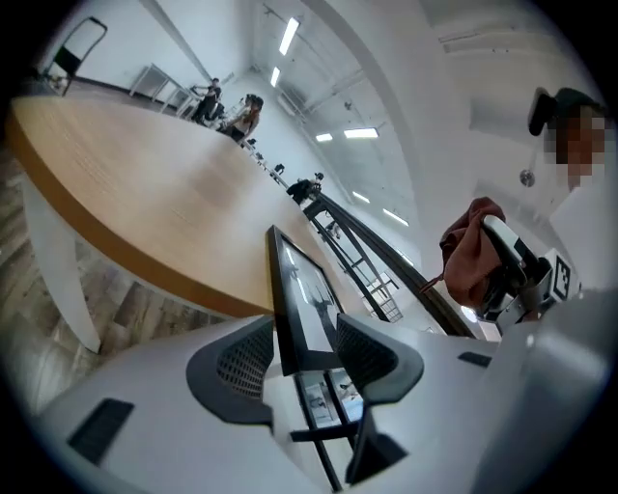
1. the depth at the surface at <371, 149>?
Estimated at 3.889 meters.
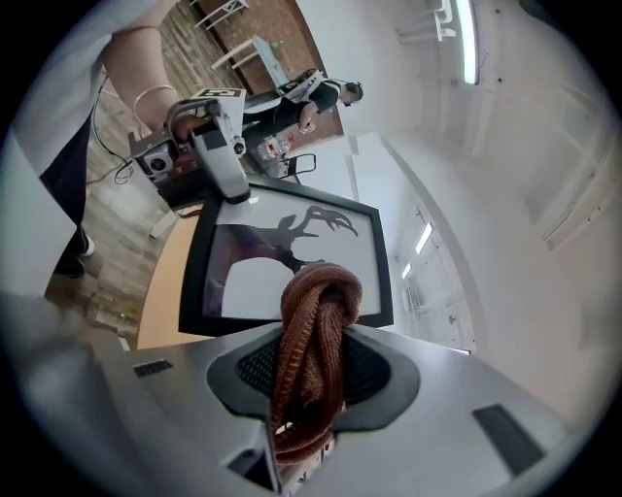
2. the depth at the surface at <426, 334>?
Estimated at 4.164 meters.
